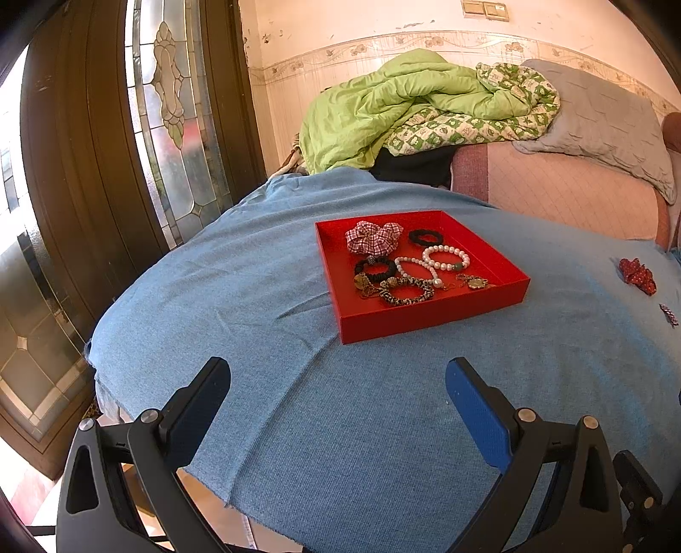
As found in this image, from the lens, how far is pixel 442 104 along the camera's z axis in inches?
22.54

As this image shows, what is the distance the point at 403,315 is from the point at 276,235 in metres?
0.300

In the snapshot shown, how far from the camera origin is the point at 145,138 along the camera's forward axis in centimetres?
60.9

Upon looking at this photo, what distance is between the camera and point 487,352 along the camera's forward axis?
0.717 feet

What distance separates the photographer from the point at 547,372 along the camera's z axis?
0.593 ft

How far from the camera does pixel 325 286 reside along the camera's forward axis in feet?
1.092

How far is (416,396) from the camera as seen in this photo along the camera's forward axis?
0.193 m

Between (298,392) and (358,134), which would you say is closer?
(298,392)

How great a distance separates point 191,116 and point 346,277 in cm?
95.4

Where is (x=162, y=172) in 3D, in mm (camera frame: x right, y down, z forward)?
(-632, -403, 722)

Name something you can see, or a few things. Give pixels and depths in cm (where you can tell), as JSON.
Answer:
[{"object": "plaid scrunchie", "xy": [373, 236], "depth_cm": 37.6}, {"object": "black band", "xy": [377, 269]}, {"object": "leopard-print band", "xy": [407, 293]}, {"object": "red tray", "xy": [426, 317], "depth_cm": 24.9}, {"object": "black hair tie", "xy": [426, 236]}, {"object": "dark door", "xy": [107, 170]}]

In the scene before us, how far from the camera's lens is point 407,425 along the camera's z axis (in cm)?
17.3

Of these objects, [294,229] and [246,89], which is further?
[246,89]

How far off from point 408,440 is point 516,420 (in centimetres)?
12.4

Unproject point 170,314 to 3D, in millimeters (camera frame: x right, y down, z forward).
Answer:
(-235, 41, 309)

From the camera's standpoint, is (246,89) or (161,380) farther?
(246,89)

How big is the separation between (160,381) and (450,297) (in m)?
0.319

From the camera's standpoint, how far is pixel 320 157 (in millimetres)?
717
